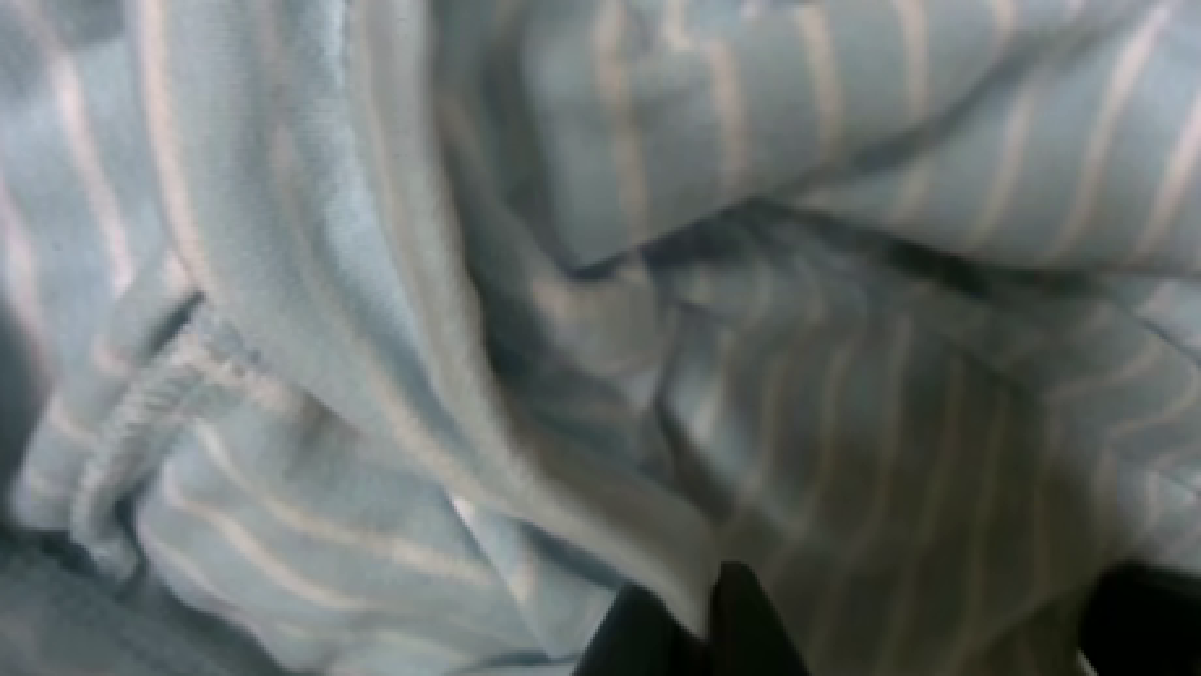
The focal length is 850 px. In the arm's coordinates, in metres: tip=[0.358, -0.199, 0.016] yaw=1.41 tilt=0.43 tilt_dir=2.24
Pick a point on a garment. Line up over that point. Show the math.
Garment: at (557, 215)
Spot straight below the gripper: (669, 564)
Gap right in the image ≈ -0.014 m
Gap up in the image ≈ 0.043 m
Image right, in the arm's axes = (cos(yaw), sin(yaw)) = (cos(1.41), sin(1.41)) = (0.160, 0.987)
Image up, in the arm's axes = (-sin(yaw), cos(yaw)) = (-0.987, 0.160)
Move = gap right × image right + gap up × image up = -0.014 × (0.160, 0.987) + 0.043 × (-0.987, 0.160) = (-0.045, -0.007) m
Goal = tip + move = (0.358, -0.199) + (-0.045, -0.007) = (0.313, -0.206) m
Length of the move = √((-0.045)² + (-0.007)²) = 0.046 m
Already lined up (within 0.02 m)? 0.046 ≥ 0.02, so no
